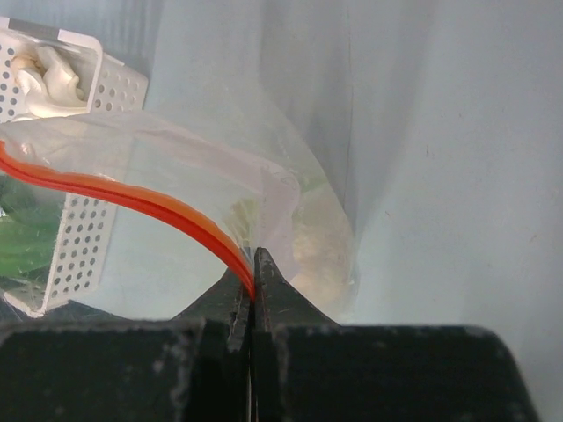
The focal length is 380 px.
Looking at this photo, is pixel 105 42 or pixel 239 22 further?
pixel 105 42

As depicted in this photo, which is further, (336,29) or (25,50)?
(25,50)

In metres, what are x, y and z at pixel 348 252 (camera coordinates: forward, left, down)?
(0.353, -0.061, 0.039)

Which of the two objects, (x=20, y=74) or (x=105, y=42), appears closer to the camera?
(x=20, y=74)

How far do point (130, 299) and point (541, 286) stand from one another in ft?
1.343

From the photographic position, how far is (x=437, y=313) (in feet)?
1.091

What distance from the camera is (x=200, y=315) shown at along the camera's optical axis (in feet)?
0.265

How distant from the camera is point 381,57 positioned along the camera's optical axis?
1.123ft

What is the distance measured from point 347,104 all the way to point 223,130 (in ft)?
0.429

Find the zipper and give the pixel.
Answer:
(107, 188)

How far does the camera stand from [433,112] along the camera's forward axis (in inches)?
12.98

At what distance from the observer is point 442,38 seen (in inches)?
12.85

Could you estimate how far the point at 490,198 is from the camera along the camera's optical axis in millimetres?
317

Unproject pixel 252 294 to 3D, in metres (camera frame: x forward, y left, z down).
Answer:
(0.098, 0.008, 0.022)

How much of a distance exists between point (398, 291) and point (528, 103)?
18.2 cm

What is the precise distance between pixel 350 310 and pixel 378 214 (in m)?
0.093

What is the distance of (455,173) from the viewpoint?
32.5 centimetres

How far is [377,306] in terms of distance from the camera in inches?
13.71
